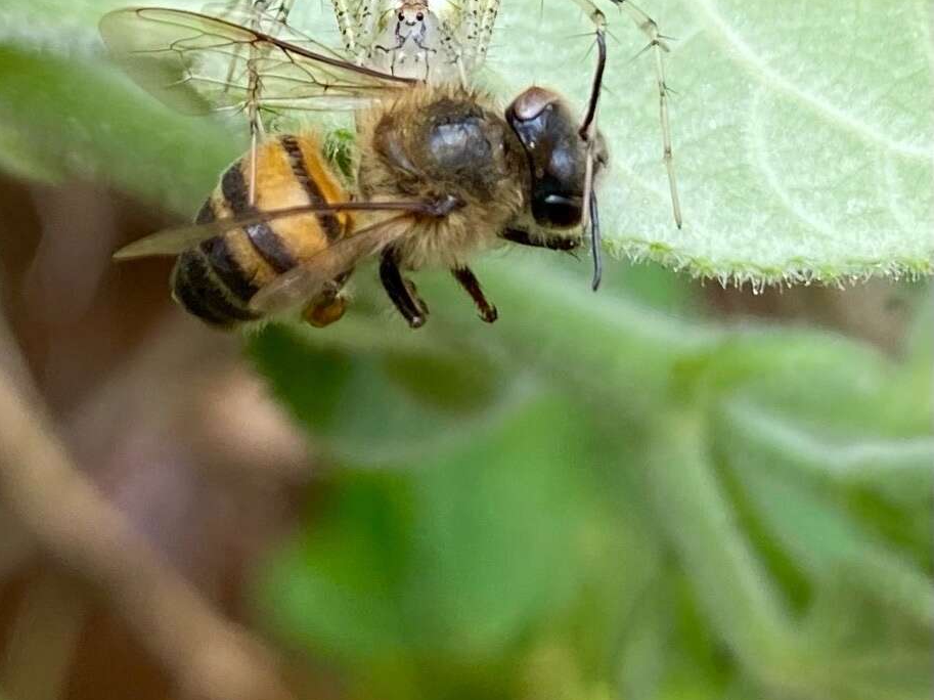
### Say the depth of the honey bee near <404, 130>.
6 cm

